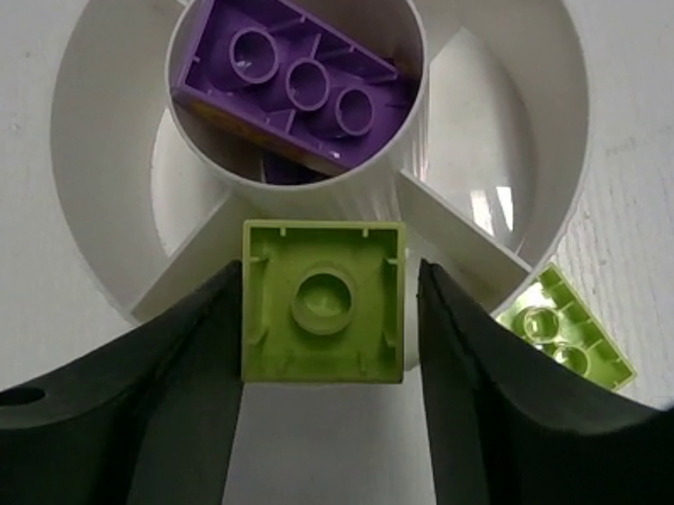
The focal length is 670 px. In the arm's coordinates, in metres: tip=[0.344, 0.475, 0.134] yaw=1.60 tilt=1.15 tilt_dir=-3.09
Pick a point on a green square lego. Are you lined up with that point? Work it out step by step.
Green square lego: at (321, 279)
Going straight down, the gripper lands at: (333, 278)
Gap right in the picture ≈ -0.002 m
Gap up in the picture ≈ -0.002 m
Picture right, in the arm's axes = (cos(yaw), sin(yaw)) = (cos(1.60), sin(1.60)) = (-0.029, 1.000)
Picture up, in the arm's axes = (-sin(yaw), cos(yaw)) = (-1.000, -0.029)
Move = gap right × picture right + gap up × picture up = -0.002 × (-0.029, 1.000) + (-0.002) × (-1.000, -0.029) = (0.002, -0.002) m
Target = tip + move = (0.344, 0.475) + (0.002, -0.002) = (0.346, 0.473) m
Length of the move = √(0.002² + (-0.002)²) = 0.003 m
Lined up (within 0.02 m)? 0.003 < 0.02, so yes
